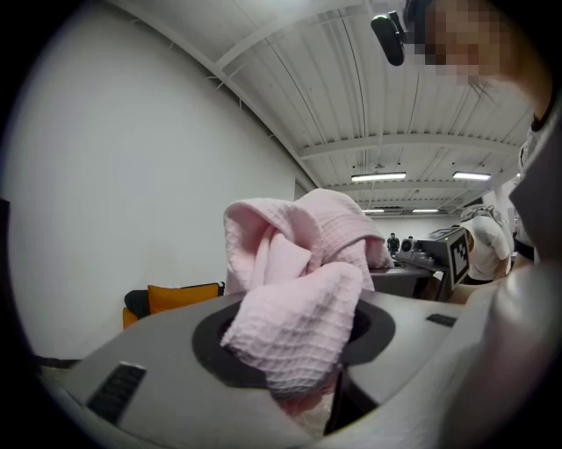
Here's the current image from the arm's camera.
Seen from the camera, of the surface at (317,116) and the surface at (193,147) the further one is the surface at (317,116).
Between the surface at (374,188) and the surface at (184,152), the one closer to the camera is the surface at (184,152).
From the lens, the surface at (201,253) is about 1118 mm away.
